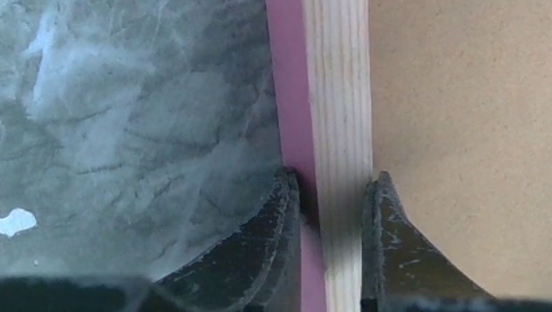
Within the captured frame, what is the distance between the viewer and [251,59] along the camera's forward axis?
13.6 centimetres

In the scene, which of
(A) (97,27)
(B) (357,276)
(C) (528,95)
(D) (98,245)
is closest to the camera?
(B) (357,276)

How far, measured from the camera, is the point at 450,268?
8.5 centimetres

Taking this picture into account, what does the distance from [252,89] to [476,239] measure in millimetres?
98

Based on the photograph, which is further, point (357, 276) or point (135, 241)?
point (135, 241)

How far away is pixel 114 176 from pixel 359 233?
0.205 feet

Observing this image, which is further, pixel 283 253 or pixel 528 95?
pixel 528 95

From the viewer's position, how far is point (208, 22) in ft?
0.422

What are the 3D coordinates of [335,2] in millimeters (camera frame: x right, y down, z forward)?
(13, -33, 122)

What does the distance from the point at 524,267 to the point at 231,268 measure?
0.156 m

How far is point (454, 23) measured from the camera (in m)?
0.149

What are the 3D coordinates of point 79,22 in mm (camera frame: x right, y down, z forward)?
(-38, -27, 119)

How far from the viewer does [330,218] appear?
0.108m

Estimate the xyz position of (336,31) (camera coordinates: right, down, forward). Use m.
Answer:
(0.014, -0.027, 0.125)

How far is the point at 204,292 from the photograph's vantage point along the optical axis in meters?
0.076

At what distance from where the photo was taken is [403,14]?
0.141 metres

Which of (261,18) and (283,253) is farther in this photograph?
(261,18)

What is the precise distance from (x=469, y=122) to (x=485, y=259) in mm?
56

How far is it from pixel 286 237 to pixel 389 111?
65mm

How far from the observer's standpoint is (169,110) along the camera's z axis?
0.440 feet

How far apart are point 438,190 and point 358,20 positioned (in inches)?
2.68

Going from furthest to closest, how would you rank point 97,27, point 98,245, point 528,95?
point 528,95 > point 98,245 > point 97,27

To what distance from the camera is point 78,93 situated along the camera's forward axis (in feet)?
0.409
